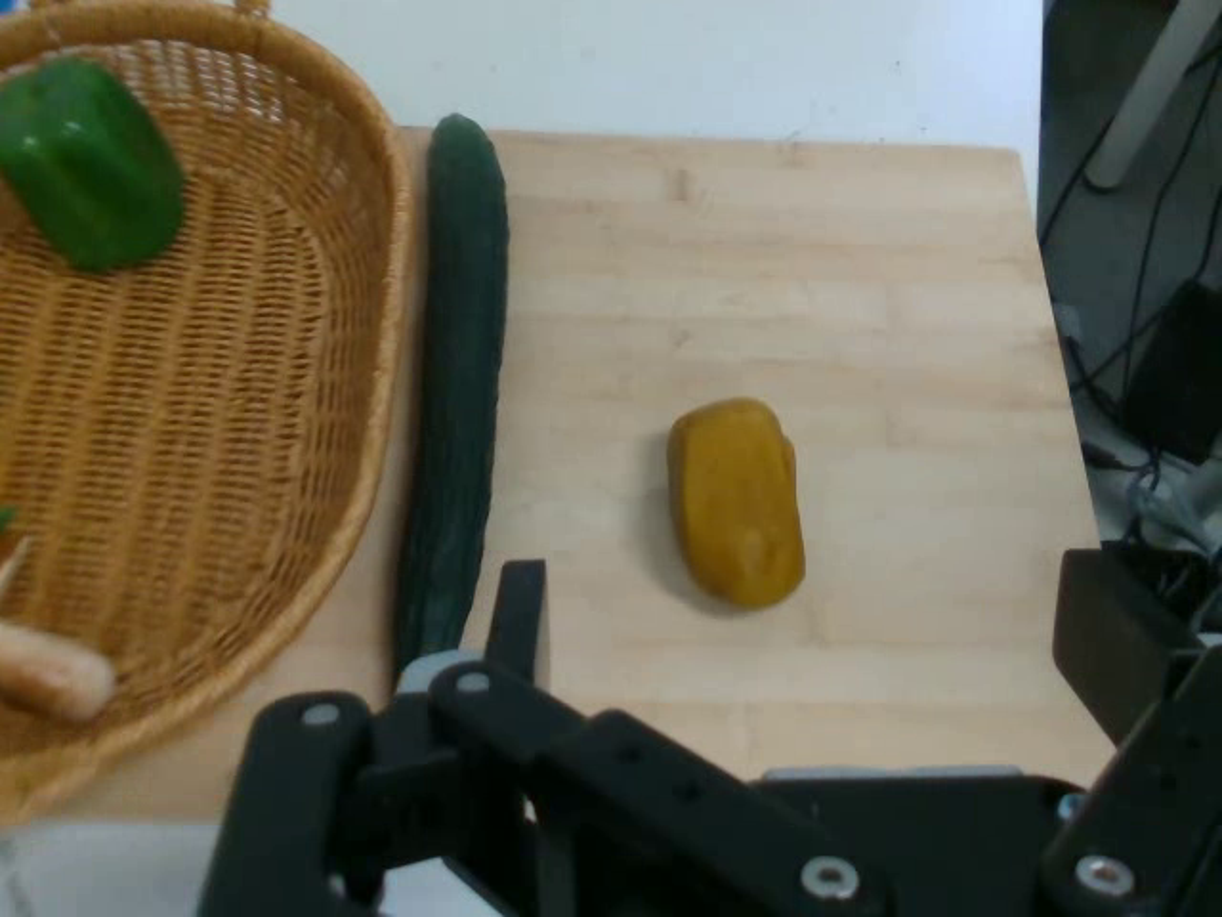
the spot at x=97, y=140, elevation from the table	9.0 cm
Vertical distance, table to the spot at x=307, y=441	1.6 cm
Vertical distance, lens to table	47.0 cm
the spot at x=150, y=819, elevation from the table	0.0 cm
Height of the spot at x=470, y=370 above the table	4.3 cm
